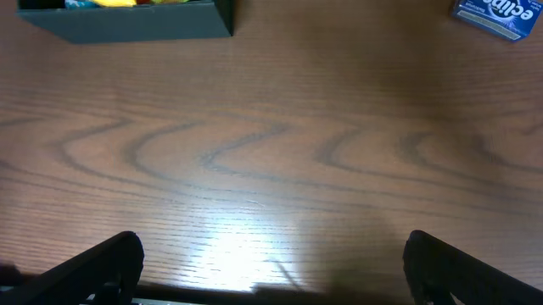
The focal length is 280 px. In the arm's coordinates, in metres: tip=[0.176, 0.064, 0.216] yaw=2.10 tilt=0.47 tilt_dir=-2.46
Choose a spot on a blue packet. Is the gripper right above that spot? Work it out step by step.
Blue packet: pixel (506, 17)
Where the gripper would land: (284, 188)
Error right in the image ≈ 0.229 m
Error up in the image ≈ 0.184 m
Image right, in the arm's axes = (cos(yaw), sin(yaw)) = (cos(2.10), sin(2.10)) = (-0.505, 0.863)
Image up, in the arm's axes = (-sin(yaw), cos(yaw)) = (-0.863, -0.505)
Move = error right · image right + error up · image up = 0.229 · (-0.505, 0.863) + 0.184 · (-0.863, -0.505) = (-0.274, 0.105) m
New position = tip + move = (0.176, 0.064) + (-0.274, 0.105) = (-0.098, 0.169) m
Distance to move = √((-0.274)² + 0.105²) = 0.293 m
Lined up (within 0.02 m)? 0.293 ≥ 0.02, so no
